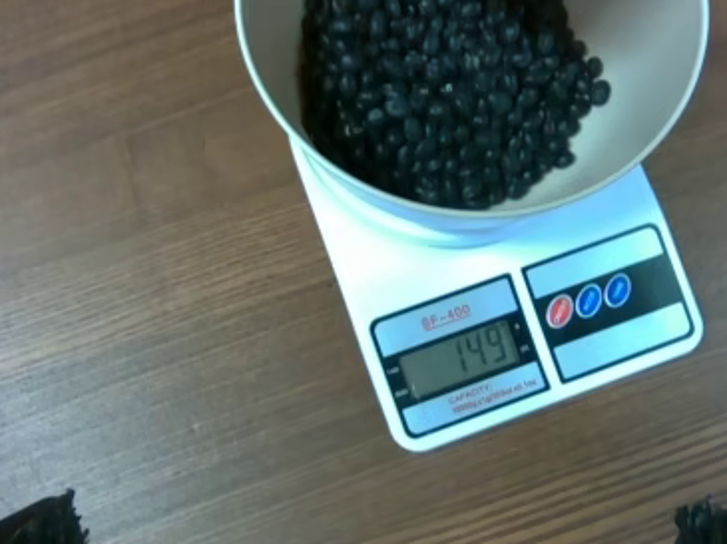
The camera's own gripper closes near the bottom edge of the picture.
Prompt: Looking at the image, does the scale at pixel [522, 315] sit to the right of the end effector?
Response: Yes

Prompt: The gripper tips — how far from the red button?
Response: 21.5 centimetres

Prompt: Estimate the camera's range to the display at pixel [447, 365].
Response: 28.8 centimetres

Prompt: Hey, is the hand aimed at the display at pixel [447, 365] to within about 3 centimetres?
Response: No

Prompt: Robot, how far forward along the tool axis is the scale from your fingertips?
Response: 19.0 centimetres

